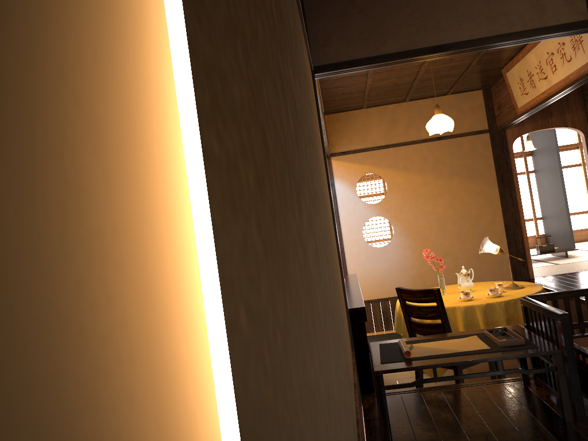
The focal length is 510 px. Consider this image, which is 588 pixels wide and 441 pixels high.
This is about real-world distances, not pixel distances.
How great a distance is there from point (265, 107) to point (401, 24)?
113 inches

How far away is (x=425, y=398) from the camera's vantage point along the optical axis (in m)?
2.93

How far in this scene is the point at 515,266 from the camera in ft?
22.0

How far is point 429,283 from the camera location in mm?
6829

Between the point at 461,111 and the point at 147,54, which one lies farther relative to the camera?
the point at 461,111

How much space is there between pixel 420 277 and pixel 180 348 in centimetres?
678

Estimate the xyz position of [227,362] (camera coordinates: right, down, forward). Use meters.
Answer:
(-0.42, 0.99, 3.21)

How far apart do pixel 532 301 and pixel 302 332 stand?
8.51 feet

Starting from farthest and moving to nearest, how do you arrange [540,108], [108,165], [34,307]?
[540,108] > [108,165] > [34,307]

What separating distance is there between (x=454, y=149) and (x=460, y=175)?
365mm

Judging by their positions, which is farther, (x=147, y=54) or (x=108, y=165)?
(x=147, y=54)

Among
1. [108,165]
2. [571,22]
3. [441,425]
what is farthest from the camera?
[571,22]

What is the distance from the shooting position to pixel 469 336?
281 centimetres

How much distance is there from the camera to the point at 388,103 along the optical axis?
22.8ft

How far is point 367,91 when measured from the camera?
19.9 ft

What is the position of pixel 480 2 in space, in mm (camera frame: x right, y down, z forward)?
(1128, -1227, 3073)

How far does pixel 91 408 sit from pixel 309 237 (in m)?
0.64

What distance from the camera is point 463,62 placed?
18.1ft

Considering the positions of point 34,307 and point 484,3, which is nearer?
point 34,307

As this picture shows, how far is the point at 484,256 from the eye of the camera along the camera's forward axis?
267 inches

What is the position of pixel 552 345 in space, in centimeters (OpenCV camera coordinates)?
(125, 67, 246)

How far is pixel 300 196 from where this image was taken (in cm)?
79

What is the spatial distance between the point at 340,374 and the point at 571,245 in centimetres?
975
